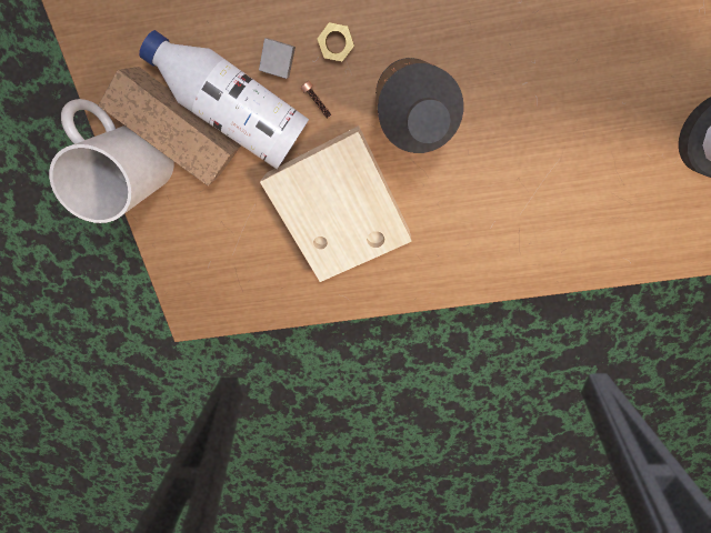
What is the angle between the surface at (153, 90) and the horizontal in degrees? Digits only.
89
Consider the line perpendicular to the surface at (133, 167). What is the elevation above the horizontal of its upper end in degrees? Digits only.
0
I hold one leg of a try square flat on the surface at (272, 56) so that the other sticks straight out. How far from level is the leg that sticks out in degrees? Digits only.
90
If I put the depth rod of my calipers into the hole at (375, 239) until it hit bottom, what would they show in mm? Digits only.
14
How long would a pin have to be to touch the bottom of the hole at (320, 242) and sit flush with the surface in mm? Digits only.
13
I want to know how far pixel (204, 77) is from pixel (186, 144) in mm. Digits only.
73
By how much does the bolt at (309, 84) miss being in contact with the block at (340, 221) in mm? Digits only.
22
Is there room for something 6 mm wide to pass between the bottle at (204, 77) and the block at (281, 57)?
yes
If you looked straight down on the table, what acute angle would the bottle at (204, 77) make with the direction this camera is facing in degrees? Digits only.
57
